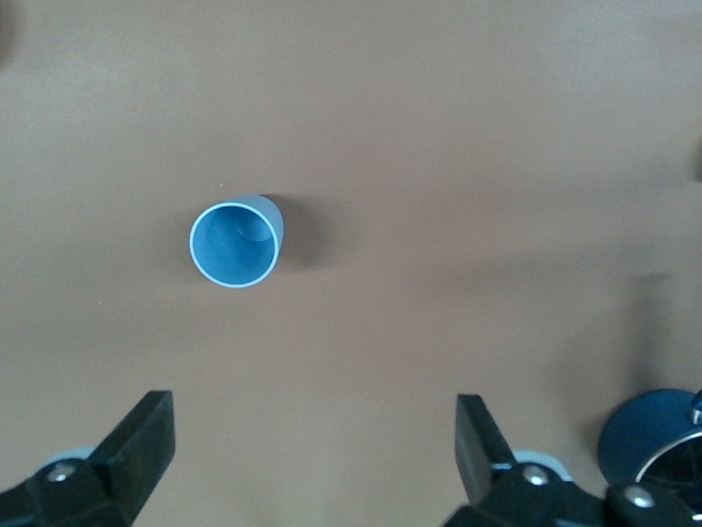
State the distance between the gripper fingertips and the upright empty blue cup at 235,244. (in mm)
366 millimetres
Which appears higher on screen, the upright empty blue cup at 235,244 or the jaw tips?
the upright empty blue cup at 235,244
